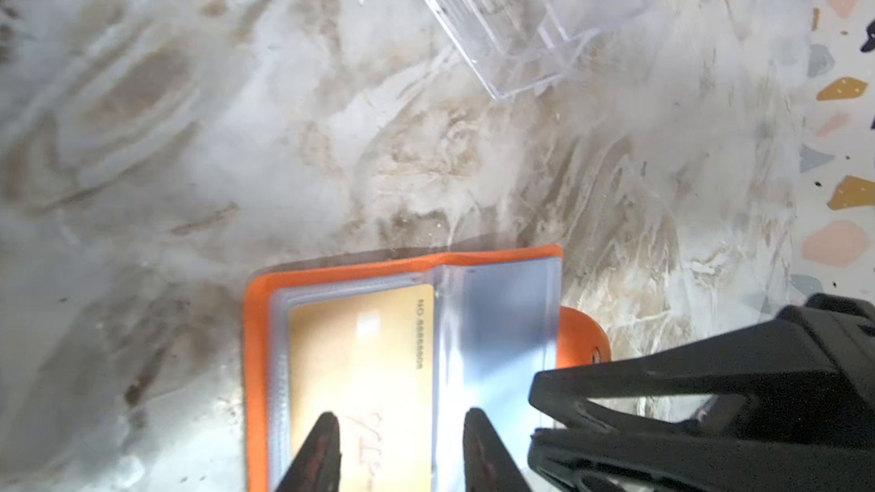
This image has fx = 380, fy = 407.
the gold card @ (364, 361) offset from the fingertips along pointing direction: 3.6 cm
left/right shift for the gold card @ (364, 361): left by 1.1 cm
